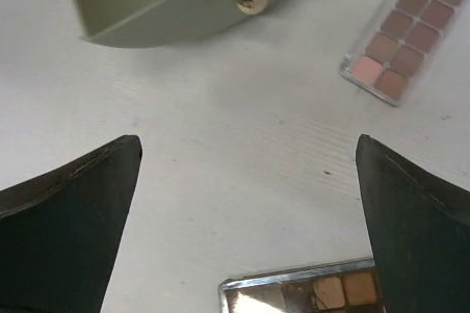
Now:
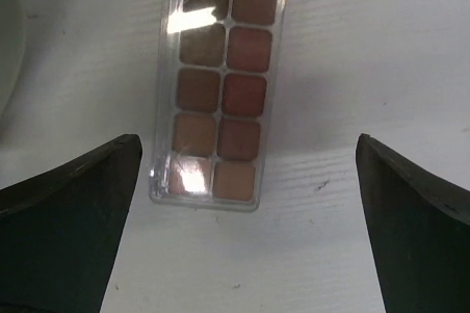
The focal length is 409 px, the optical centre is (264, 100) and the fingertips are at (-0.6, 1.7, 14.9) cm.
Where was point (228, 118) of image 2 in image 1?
[407, 45]
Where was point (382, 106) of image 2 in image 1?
out of view
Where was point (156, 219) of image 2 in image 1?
[332, 86]
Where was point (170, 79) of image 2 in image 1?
[384, 12]
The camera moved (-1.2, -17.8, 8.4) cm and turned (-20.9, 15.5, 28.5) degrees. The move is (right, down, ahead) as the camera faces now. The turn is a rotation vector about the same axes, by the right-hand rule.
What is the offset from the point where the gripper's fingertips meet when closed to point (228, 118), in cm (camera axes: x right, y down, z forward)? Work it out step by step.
In image 1: (407, 45)
Lens distortion: small
With the camera's turn undone = (407, 45) rotated by (20.9, -15.5, -28.5) degrees = (220, -154)
Shift in y = -154 − 118 = -272 px
Pixels from centre = -154 − 100 = -254 px
Depth = (focal length × move down − pixels from centre × move ahead) / shift = (409 × (-17.8) − (-254) × 8.4) / (-272) = (-7280.2 − (-2133.6)) / (-272) = -5146.6 / (-272) = 18.9 cm
Right of the camera = (x − centre x) × depth / focal length = (228 − 264) × 18.9 / 409 = -1.7 cm
Down from the camera = (y − centre y) × depth / focal length = (118 − 100) × 18.9 / 409 = 0.8 cm
Offset = (right, down, depth) − fingertips = (-1.7, 0.8, 18.9) − (-0.6, 1.7, 14.9) = (-1.1, -0.9, 4.0) cm
If I closed now, would that point be between the fingertips? no
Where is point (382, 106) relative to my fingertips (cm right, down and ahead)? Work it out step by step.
In image 1: out of view, so can't triangulate
Depth ≈ 19.4 cm
Right of the camera = (x − centre x) × depth / focal length = (382 − 264) × 19.4 / 409 = 5.6 cm
Down from the camera = (y − centre y) × depth / focal length = (106 − 100) × 19.4 / 409 = 0.3 cm
Offset = (right, down, depth) − fingertips = (5.6, 0.3, 19.4) − (-0.6, 1.7, 14.9) = (6.2, -1.4, 4.5) cm
If I closed now, would that point be between the fingertips? no
